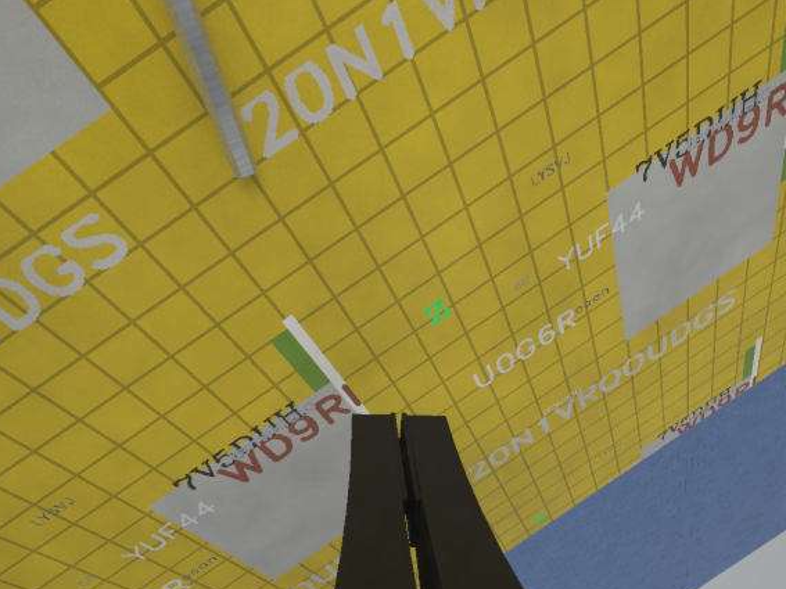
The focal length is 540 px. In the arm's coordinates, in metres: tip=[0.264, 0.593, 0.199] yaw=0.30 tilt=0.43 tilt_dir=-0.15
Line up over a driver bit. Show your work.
Driver bit: at (211, 83)
Where the gripper would land: (254, 209)
Gap right in the picture ≈ -0.010 m
Gap up in the picture ≈ 0.039 m
Picture right, in the arm's axes = (cos(yaw), sin(yaw)) = (cos(0.30), sin(0.30)) = (0.955, 0.296)
Picture up, in the arm's axes = (-sin(yaw), cos(yaw)) = (-0.296, 0.955)
Move = gap right × picture right + gap up × picture up = -0.010 × (0.955, 0.296) + 0.039 × (-0.296, 0.955) = (-0.021, 0.034) m
Goal = tip + move = (0.264, 0.593) + (-0.021, 0.034) = (0.243, 0.627) m
Length of the move = √((-0.021)² + 0.034²) = 0.040 m
Lined up before moving (within 0.02 m)? 0.040 ≥ 0.02, so no
